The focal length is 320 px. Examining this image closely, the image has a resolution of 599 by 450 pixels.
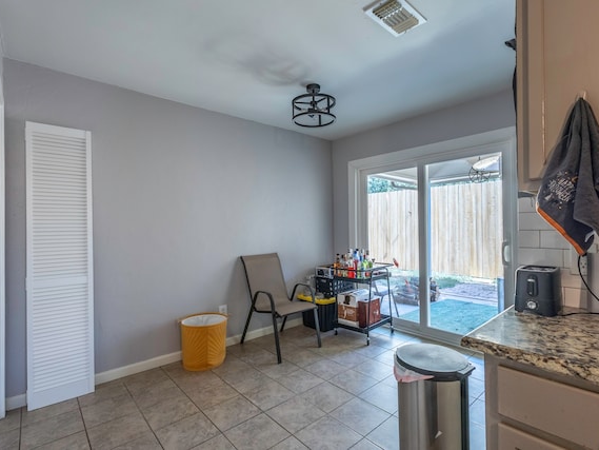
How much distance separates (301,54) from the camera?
2201 mm

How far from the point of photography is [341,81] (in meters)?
2.62

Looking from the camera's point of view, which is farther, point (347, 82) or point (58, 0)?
point (347, 82)

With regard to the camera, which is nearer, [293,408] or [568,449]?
[568,449]

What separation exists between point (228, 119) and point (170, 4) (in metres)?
1.61

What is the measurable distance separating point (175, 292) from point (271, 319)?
117cm

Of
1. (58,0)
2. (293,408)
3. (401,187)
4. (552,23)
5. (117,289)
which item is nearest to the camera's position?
(552,23)

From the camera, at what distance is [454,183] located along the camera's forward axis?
330 cm

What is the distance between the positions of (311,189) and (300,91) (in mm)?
1507

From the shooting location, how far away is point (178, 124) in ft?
9.79

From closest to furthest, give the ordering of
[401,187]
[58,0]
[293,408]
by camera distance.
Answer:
[58,0] → [293,408] → [401,187]

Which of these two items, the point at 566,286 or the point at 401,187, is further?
the point at 401,187

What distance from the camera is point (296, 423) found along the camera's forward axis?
2.00 metres

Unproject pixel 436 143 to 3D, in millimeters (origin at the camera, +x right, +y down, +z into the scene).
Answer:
(1414, -837, 3248)

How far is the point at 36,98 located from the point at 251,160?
182 centimetres

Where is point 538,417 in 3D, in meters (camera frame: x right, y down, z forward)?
(0.67, 0.54, 0.88)

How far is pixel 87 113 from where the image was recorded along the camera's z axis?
8.27ft

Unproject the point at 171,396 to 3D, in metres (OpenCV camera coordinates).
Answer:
(-0.94, 1.26, 2.33)

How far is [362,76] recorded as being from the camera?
253 centimetres

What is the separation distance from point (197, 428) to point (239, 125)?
2.73 metres

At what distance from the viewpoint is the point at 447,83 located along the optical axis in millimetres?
2643

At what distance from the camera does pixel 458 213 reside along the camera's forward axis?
3272 millimetres

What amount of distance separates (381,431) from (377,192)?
8.92 feet
